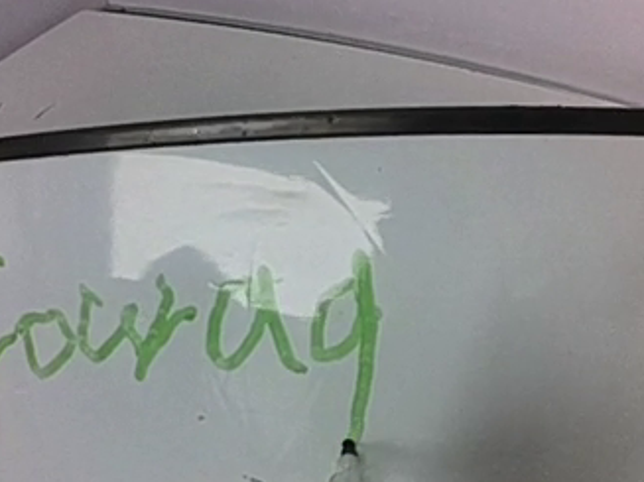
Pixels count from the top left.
From where this photo was taken, how far away is point (170, 203)? (Unit: mm)
138 mm

From where this photo was taken, how far away is point (247, 97)? (Unit: mm)
537 mm

From where this photo was taken, how far away is point (85, 479)? (Unit: mm)
151 mm

From where this photo was taken, how far away is point (32, 75)? (Unit: mm)
623 mm

From where this photo was taken, how far away is point (526, 156)? (Unit: mm)
125 mm

From where this photo was taken, how far away is point (347, 63)? (Unit: mm)
564 mm

